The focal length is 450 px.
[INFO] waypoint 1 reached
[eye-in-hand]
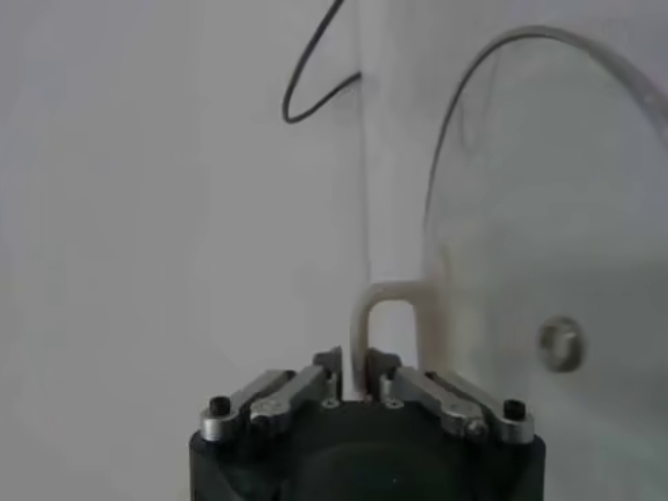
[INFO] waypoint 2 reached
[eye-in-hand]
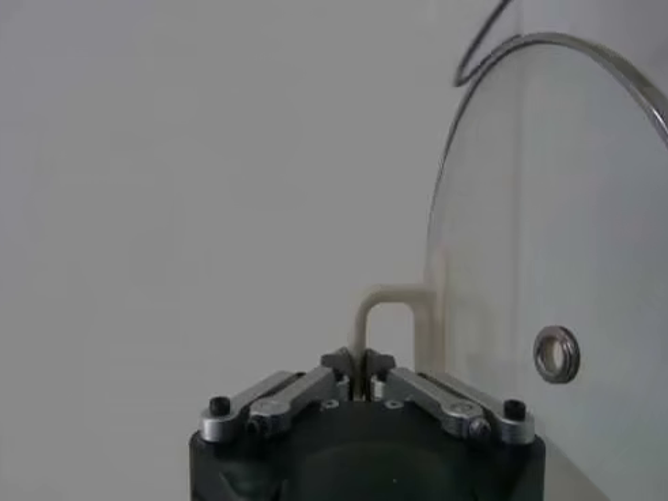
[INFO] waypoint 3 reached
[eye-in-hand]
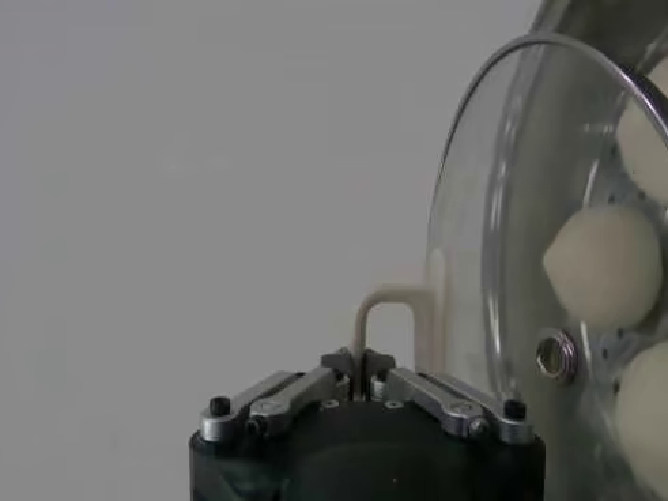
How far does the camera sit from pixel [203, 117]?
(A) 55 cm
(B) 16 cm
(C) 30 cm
(A)
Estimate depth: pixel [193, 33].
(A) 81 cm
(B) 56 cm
(B)
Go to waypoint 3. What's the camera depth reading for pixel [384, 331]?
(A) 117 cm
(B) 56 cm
(B)
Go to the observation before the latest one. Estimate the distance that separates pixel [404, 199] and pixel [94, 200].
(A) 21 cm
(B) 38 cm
(B)
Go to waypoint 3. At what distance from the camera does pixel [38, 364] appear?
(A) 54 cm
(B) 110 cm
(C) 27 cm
(A)
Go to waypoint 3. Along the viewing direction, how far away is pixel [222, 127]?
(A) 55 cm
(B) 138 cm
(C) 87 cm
(A)
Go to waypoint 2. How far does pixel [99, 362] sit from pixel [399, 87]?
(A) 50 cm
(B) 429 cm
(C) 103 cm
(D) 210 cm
(A)
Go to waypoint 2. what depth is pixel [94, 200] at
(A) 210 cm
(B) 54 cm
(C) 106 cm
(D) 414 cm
(B)
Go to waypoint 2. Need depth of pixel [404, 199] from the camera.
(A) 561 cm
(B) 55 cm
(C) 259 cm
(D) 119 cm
(B)
